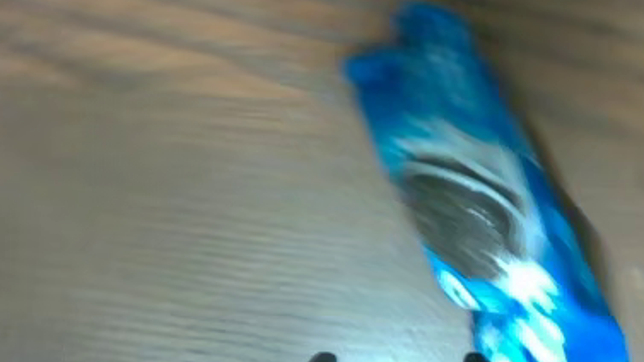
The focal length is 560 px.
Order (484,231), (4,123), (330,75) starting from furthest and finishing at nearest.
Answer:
(4,123) → (330,75) → (484,231)

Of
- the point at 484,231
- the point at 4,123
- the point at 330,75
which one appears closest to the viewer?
the point at 484,231

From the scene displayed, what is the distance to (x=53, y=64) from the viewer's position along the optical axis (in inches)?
8.75

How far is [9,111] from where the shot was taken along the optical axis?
226 mm

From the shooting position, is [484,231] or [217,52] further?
[217,52]

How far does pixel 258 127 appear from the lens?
0.211 metres

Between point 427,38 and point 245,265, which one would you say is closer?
point 427,38

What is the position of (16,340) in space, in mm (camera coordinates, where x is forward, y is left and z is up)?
(229, 116, -62)

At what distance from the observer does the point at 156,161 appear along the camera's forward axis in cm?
21.7

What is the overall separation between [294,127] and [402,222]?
5.3 centimetres

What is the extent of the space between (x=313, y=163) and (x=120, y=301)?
9.1cm

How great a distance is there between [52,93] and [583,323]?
21.2 cm

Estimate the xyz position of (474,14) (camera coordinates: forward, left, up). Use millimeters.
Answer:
(197, -55, 61)

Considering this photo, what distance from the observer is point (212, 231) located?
215 mm

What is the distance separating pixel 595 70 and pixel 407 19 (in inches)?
2.78

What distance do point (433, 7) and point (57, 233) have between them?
0.165 m

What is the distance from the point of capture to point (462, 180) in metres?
0.181

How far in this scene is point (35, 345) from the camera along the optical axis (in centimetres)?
22.8

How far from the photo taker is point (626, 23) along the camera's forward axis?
0.188m

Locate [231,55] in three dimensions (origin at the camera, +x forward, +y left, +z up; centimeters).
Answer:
(21.1, 3.2, 4.6)

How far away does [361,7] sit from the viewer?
0.666 feet

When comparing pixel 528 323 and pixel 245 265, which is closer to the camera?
pixel 528 323

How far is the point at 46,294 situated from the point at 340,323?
0.372 ft
